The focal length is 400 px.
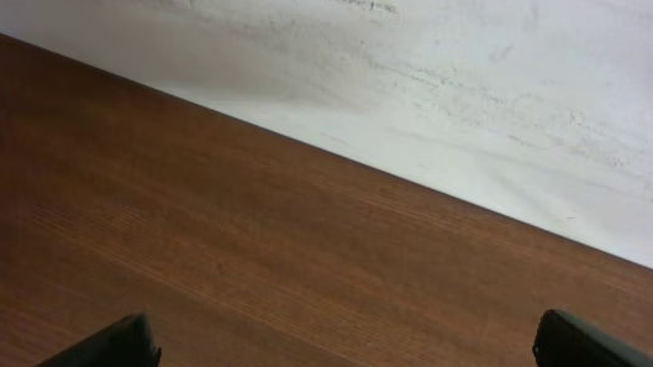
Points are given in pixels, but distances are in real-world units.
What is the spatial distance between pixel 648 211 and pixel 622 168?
5.4 centimetres

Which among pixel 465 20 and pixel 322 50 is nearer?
pixel 465 20

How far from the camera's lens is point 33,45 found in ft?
1.29

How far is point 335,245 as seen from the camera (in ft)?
1.05

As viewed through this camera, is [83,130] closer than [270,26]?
No

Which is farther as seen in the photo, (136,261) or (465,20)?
(136,261)

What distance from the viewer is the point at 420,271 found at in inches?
12.34

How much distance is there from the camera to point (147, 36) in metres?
0.30

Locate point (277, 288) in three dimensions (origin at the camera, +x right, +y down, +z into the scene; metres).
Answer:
(-0.037, 0.081, 0.310)

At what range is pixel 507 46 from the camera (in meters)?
0.18

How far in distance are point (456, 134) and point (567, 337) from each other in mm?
194

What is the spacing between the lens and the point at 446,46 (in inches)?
7.75

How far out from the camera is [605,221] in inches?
11.04

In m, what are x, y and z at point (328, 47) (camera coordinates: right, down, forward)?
(0.002, -0.078, 0.233)

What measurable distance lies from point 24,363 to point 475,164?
0.35 metres

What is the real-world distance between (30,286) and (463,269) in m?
0.33

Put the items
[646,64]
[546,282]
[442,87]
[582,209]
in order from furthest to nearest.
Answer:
1. [546,282]
2. [582,209]
3. [442,87]
4. [646,64]

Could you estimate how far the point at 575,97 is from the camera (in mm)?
191

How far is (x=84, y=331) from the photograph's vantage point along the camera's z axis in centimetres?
29.9

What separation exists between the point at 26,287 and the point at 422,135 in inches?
12.39

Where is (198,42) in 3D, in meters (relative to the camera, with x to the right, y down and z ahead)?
(-0.088, -0.097, 0.283)

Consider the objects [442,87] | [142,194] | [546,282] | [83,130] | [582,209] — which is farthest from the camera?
[83,130]

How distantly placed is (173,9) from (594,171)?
280 mm
